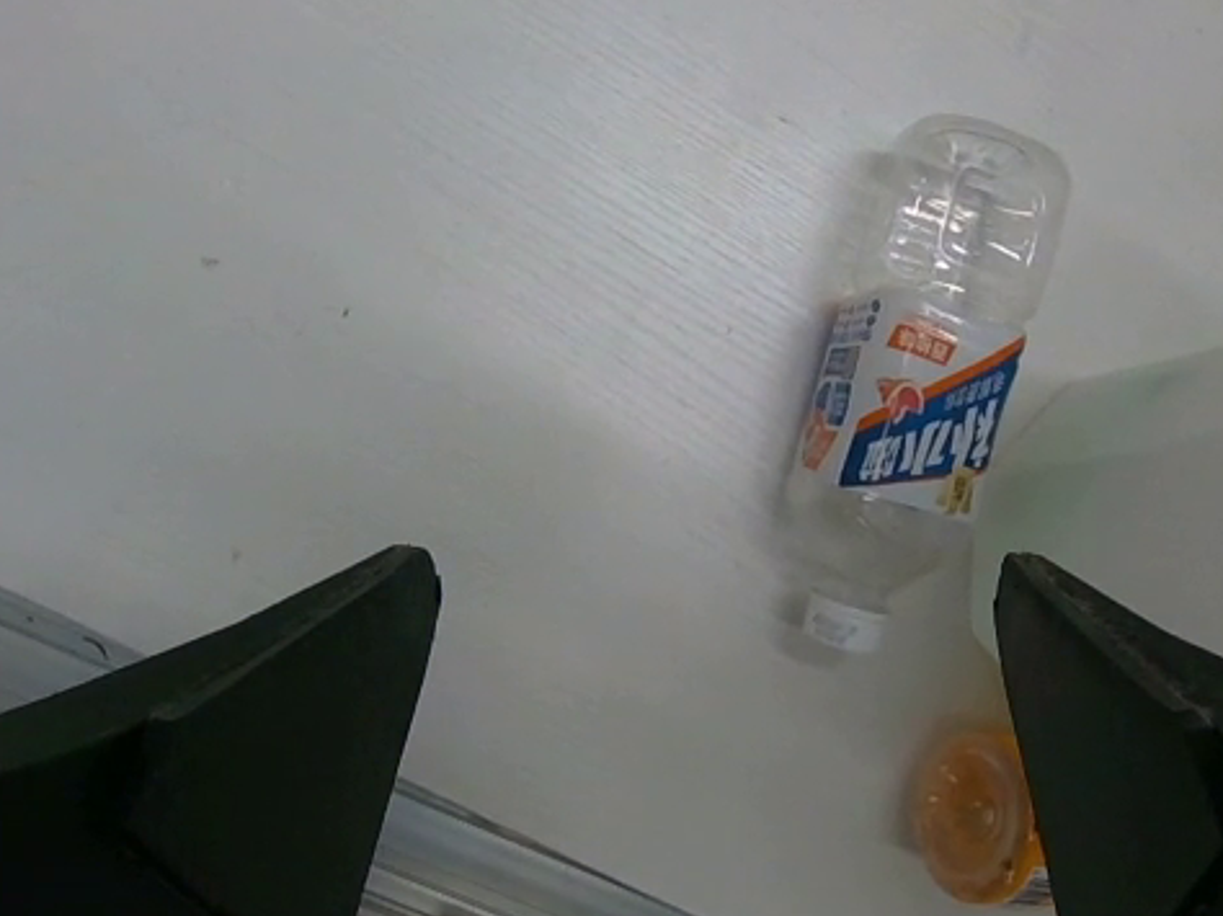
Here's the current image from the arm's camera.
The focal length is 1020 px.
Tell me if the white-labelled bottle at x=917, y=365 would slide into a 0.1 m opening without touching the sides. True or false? true
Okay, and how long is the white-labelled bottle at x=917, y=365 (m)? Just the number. 0.221
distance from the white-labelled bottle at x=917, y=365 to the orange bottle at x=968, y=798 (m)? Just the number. 0.171
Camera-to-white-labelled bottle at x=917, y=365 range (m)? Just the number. 0.348
